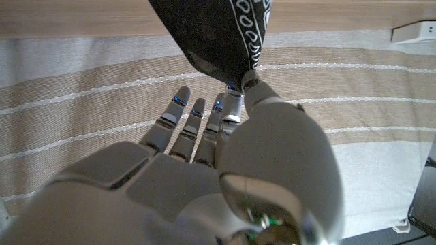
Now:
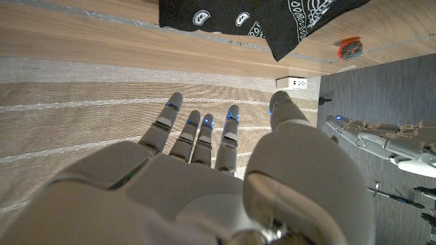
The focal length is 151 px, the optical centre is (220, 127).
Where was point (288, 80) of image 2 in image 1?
[420, 27]
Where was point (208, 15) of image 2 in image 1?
out of view
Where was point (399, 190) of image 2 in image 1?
out of view
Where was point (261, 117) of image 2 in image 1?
[362, 85]
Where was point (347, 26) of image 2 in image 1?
out of view
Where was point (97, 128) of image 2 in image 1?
[191, 101]
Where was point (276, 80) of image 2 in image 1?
[393, 30]
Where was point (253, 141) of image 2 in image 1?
[346, 115]
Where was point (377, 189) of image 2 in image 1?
out of view
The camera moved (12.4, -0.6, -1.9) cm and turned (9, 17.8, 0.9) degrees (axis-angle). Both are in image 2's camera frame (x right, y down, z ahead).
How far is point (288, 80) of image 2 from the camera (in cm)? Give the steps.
Match in image 1: (420, 27)
Lens distortion: small, but non-square pixels can throw off triangulation
Depth by eye: about 70.1 cm
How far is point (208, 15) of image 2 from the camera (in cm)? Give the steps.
Match in image 1: out of view, so can't triangulate
Depth by eye: about 18.8 cm
